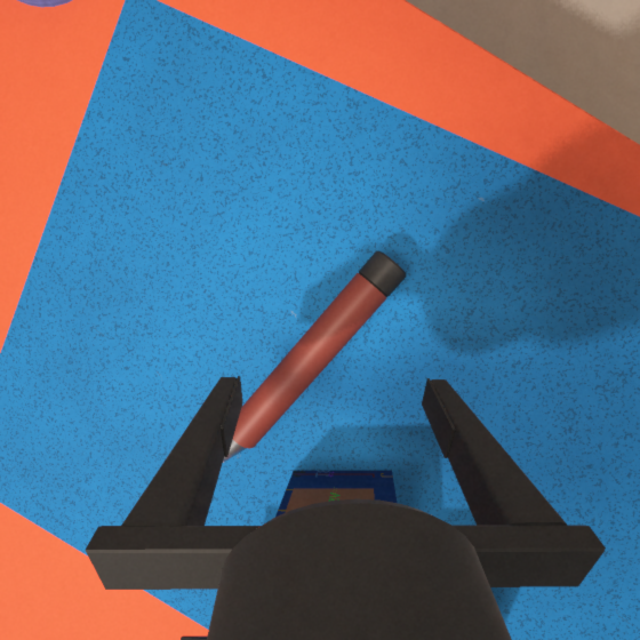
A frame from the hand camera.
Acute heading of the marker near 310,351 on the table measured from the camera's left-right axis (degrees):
49
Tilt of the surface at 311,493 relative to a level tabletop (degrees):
90
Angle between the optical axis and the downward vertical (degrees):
9
